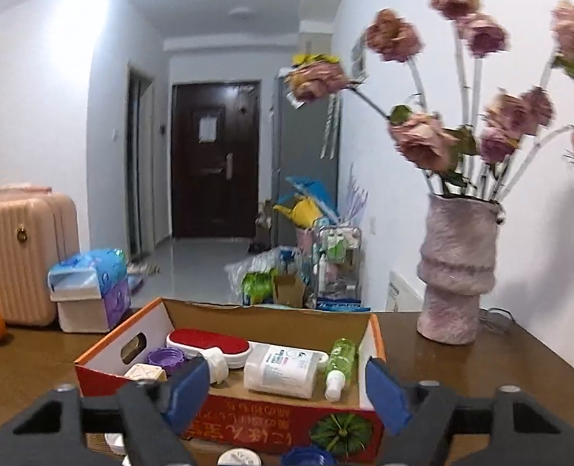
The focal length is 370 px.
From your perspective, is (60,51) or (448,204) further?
(60,51)

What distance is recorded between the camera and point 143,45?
3539mm

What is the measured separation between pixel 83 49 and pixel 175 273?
2.251 meters

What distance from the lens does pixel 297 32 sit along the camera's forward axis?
4110mm

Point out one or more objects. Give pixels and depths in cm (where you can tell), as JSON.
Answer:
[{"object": "red lint brush", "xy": [207, 343]}, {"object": "green bottle", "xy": [339, 358], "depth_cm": 45.2}, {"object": "white adapter", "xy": [145, 372]}, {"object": "purple lid", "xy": [165, 358], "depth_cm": 45.8}, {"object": "orange cardboard box", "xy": [247, 431], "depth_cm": 31.3}, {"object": "white bottle", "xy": [282, 369], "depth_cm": 40.9}]

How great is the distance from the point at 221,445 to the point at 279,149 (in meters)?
2.881

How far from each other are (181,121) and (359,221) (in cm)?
335.9

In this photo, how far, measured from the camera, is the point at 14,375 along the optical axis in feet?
1.312

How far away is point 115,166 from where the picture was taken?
124.12 inches

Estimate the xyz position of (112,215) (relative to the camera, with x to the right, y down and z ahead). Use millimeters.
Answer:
(-1592, -195, 3144)

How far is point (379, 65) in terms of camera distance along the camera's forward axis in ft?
5.821

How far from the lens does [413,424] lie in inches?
2.71

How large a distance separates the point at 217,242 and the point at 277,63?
8.211 feet

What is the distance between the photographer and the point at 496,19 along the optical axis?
0.679m

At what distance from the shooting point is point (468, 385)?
1.418 feet

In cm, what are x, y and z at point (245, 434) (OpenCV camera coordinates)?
(-4.0, 19.1, 31.5)

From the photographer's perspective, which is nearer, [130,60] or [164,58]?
[130,60]
